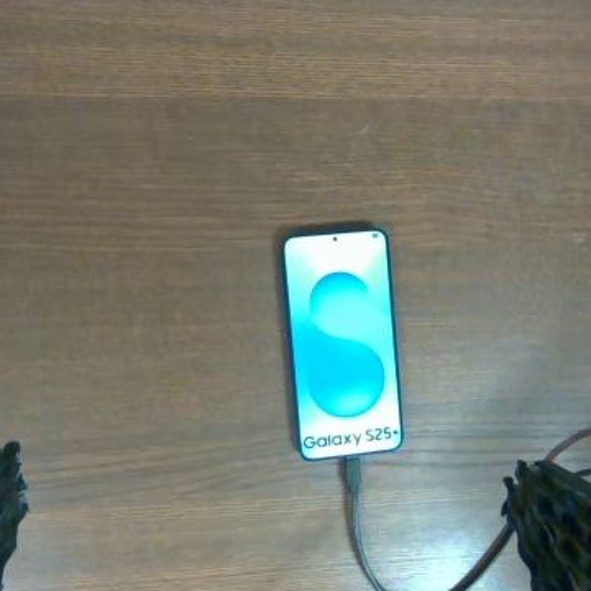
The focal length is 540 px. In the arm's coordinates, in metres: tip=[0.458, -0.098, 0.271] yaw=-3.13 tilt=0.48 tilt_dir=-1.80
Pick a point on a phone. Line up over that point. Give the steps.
Phone: pixel (335, 261)
Spot straight below the gripper: (225, 347)
Error right in the picture: about 0.076 m
Error up in the picture: about 0.061 m
Picture right, in the arm's axes = (cos(yaw), sin(yaw)) = (cos(-3.13), sin(-3.13)) = (-1.000, -0.012)
Picture up, in the arm's axes = (-sin(yaw), cos(yaw)) = (0.012, -1.000)
Move = error right * picture right + error up * picture up = 0.076 * (-1.000, -0.012) + 0.061 * (0.012, -1.000) = (-0.075, -0.062) m
Goal = tip + move = (0.458, -0.098) + (-0.075, -0.062) = (0.383, -0.160) m
Distance to move = sqrt((-0.075)^2 + (-0.062)^2) = 0.097 m
Already lined up (within 0.02 m)? 0.097 >= 0.02, so no
